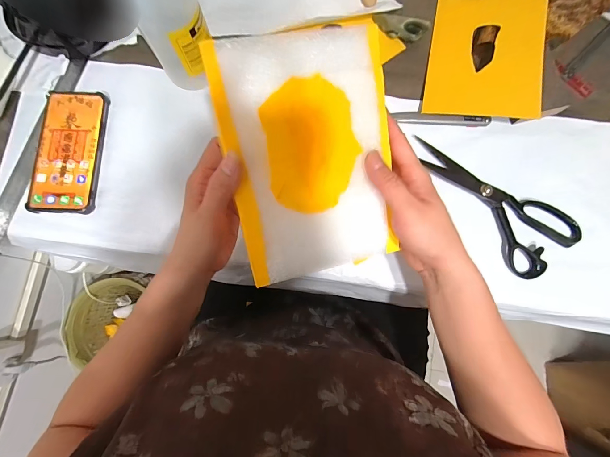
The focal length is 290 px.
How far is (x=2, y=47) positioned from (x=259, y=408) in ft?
1.930

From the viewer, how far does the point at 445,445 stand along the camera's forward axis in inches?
7.46

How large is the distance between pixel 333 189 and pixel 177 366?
196 mm

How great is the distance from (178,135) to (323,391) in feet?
1.233

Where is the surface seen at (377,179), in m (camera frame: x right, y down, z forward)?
(0.062, -0.042, 0.250)

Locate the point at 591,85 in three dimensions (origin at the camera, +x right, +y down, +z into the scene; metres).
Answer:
(0.412, -0.207, 0.421)

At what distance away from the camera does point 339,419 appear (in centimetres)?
19.8

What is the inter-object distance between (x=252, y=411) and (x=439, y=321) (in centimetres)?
19.9

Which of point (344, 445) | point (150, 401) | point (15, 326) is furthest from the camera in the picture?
point (15, 326)

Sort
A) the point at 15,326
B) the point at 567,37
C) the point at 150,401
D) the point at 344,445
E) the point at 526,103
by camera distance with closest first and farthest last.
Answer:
the point at 344,445
the point at 150,401
the point at 526,103
the point at 567,37
the point at 15,326

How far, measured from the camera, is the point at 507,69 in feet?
1.292

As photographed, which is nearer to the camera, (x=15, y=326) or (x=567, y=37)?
(x=567, y=37)

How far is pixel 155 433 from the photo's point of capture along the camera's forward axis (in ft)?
0.607

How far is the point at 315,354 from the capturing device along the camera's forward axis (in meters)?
0.264

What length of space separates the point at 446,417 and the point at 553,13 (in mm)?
570

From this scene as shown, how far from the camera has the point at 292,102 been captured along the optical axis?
9.05 inches

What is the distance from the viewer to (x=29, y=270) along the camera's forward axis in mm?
667

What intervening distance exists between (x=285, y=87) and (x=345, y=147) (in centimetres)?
6.8

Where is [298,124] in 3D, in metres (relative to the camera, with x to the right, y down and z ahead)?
(-0.006, -0.084, 0.236)

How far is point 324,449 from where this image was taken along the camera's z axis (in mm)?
176

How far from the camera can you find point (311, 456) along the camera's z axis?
171 millimetres

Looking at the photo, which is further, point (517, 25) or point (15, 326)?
point (15, 326)

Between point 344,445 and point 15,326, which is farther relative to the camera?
point 15,326
